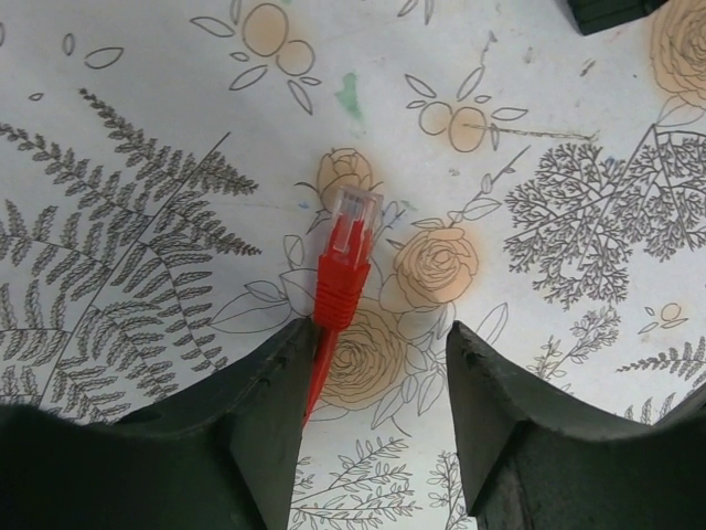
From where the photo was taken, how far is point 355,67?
0.129 m

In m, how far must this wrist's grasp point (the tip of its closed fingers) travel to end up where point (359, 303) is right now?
0.010

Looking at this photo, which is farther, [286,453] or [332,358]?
[332,358]

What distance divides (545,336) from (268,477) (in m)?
0.108

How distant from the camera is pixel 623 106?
13.8cm

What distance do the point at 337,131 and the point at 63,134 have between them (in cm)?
7.2

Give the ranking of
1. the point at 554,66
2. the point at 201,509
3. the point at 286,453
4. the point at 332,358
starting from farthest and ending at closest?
the point at 332,358, the point at 554,66, the point at 286,453, the point at 201,509

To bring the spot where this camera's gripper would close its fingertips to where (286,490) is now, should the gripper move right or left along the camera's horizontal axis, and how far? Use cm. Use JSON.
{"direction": "left", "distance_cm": 2.3}

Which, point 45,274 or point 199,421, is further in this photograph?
point 45,274

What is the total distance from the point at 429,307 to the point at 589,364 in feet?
0.218

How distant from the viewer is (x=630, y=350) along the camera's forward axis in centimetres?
16.6

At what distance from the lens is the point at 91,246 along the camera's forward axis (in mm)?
139

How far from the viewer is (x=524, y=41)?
13.0 cm

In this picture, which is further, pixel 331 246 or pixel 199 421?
pixel 331 246

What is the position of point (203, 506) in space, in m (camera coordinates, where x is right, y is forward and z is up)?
(-0.020, 0.064, -0.032)

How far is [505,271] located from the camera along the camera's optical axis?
0.499 feet

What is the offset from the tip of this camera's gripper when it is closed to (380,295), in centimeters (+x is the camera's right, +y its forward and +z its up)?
(0.1, 0.2, 1.1)

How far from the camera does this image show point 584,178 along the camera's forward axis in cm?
14.4

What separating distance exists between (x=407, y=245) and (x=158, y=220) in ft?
0.239

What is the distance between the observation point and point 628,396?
173mm

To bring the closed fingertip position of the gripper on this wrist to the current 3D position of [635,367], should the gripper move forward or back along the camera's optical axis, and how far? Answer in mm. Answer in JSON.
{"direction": "forward", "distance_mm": 20}

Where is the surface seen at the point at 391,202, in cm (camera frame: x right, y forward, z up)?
(1.2, 14.2, 1.9)

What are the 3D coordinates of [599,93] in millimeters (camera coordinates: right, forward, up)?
(73, 136, 51)

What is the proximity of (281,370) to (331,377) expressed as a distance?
0.182 ft

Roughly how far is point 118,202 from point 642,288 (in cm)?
17.0

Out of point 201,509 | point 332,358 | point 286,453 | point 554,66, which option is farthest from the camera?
point 332,358

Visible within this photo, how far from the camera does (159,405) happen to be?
0.272 feet
